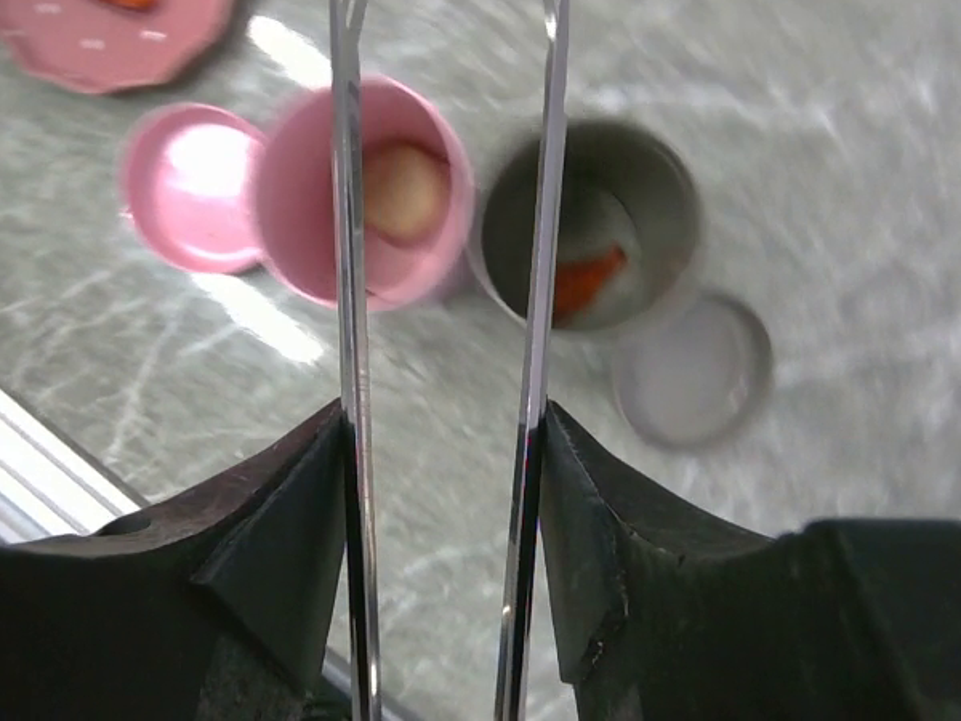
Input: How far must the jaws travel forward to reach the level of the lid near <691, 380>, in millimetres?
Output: 170
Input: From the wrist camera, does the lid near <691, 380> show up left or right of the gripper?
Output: right
